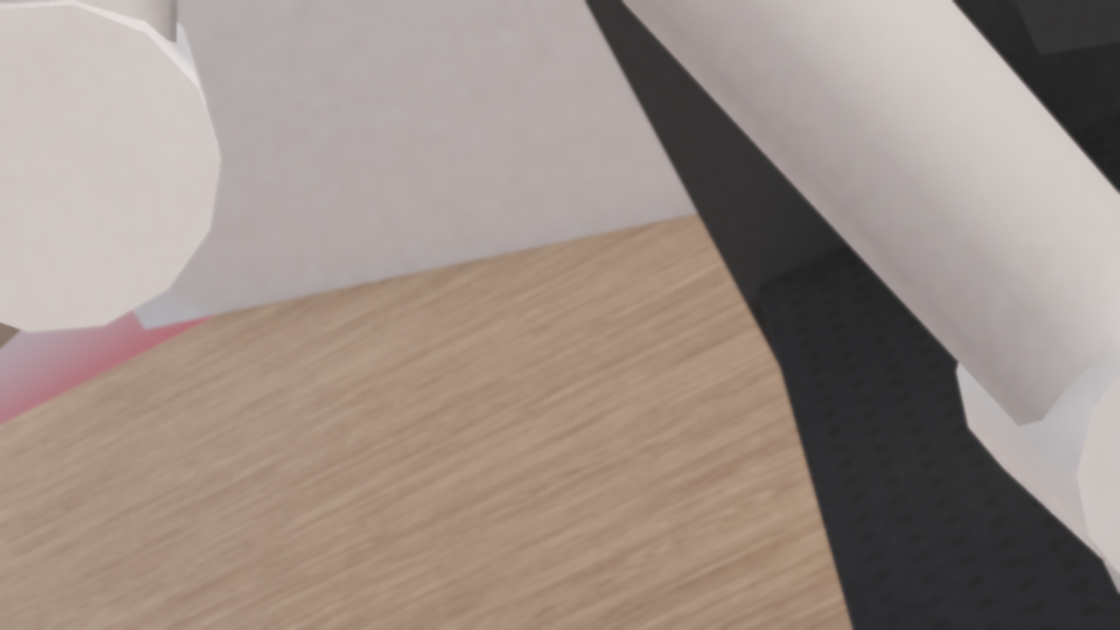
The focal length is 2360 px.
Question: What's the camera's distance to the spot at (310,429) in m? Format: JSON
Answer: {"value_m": 4.28}

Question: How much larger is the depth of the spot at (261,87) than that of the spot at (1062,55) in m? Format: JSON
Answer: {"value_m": 3.38}

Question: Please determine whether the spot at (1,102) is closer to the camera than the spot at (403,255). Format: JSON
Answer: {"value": true}

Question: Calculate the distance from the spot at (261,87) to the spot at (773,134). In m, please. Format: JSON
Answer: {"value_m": 4.19}

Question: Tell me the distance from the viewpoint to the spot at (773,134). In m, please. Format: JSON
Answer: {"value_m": 0.57}

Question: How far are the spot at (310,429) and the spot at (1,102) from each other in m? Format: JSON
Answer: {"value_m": 3.77}

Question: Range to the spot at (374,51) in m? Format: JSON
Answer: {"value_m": 4.46}

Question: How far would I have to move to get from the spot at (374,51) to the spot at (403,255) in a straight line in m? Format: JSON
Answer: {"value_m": 0.48}

